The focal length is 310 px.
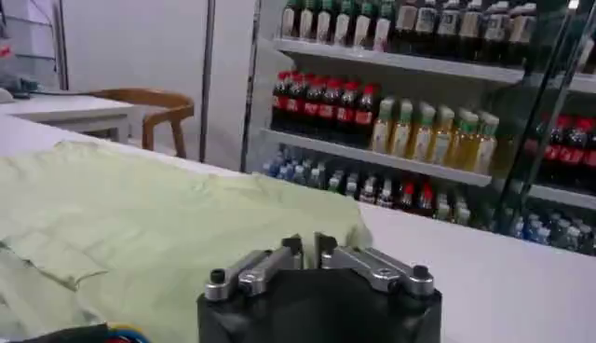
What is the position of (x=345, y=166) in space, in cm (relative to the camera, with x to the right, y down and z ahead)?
(20.4, -5.3, 145.1)

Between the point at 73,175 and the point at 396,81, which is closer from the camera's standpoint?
the point at 73,175

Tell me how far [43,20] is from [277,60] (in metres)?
1.809

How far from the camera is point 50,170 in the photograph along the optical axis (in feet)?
1.458

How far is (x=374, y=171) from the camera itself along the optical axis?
56.02 inches

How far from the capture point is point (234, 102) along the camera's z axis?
194.1 centimetres

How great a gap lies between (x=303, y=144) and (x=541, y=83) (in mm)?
789

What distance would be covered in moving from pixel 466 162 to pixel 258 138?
801 millimetres

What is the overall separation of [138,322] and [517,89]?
4.094 feet

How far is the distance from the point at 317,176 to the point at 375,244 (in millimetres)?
908

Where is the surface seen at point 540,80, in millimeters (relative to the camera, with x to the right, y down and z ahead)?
(705, -286, 899)

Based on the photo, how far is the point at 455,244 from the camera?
1.325ft

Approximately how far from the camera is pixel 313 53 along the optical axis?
3.879 feet

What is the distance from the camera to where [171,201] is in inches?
15.87

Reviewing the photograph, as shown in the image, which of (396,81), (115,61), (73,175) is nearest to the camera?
(73,175)

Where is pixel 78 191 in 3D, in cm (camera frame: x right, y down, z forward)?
(-28.8, 1.8, 39.4)

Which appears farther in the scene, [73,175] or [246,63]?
[246,63]

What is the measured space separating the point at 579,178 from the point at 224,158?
1.793 m

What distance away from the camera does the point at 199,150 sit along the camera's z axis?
82.47 inches

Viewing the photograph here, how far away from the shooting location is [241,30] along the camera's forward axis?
1814 mm

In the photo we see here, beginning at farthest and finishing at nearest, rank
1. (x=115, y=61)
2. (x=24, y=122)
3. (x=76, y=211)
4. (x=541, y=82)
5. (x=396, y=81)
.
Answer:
1. (x=115, y=61)
2. (x=396, y=81)
3. (x=541, y=82)
4. (x=24, y=122)
5. (x=76, y=211)

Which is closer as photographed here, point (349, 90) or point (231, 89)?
point (349, 90)

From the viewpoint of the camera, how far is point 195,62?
6.439 ft
